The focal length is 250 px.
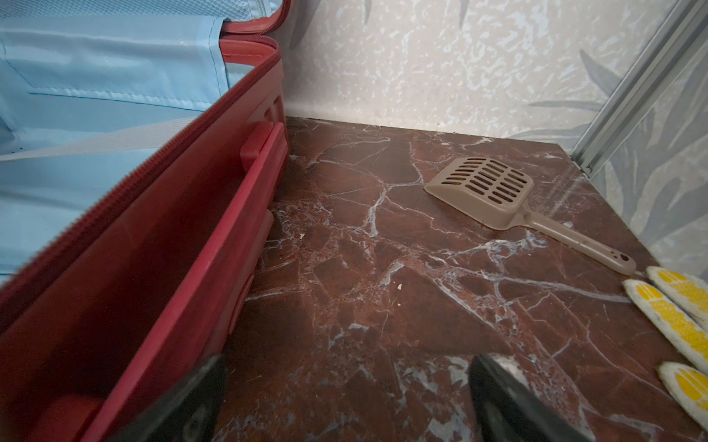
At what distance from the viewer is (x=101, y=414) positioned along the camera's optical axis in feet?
0.24

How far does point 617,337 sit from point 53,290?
0.32 m

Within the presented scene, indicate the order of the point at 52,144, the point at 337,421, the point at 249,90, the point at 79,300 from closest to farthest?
the point at 79,300 < the point at 337,421 < the point at 249,90 < the point at 52,144

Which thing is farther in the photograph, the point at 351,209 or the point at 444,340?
the point at 351,209

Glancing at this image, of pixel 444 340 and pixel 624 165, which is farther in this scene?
pixel 624 165

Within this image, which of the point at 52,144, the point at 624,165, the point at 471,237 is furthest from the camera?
the point at 624,165

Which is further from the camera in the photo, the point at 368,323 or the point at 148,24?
the point at 148,24

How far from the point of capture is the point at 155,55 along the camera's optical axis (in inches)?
10.22

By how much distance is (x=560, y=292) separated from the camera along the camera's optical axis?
0.21 meters

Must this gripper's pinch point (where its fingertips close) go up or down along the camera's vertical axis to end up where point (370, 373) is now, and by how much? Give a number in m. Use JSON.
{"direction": "down", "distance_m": 0.043}

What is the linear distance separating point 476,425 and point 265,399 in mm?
129

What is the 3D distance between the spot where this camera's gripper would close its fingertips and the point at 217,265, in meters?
0.07

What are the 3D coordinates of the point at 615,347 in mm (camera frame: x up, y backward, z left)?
(-86, -182, -198)

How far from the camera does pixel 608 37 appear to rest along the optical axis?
0.31m

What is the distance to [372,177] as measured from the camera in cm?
31.1

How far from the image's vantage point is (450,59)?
13.91 inches

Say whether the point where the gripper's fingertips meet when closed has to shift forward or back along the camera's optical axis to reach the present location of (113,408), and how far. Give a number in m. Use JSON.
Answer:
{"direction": "back", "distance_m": 0.021}

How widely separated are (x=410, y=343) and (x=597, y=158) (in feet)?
1.40

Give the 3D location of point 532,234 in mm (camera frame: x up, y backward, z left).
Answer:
(-11, -254, -191)

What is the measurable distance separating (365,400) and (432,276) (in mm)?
108

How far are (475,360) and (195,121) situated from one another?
0.515 feet

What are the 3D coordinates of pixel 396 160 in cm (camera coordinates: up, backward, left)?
(8.0, -33.9, -6.9)

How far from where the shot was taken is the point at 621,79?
33.6 cm

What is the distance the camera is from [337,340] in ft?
0.59

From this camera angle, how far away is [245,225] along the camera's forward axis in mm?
137

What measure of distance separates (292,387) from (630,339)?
0.819 feet

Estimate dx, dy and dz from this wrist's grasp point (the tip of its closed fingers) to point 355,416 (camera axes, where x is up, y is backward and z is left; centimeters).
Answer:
(-5.9, -5.5, -0.5)
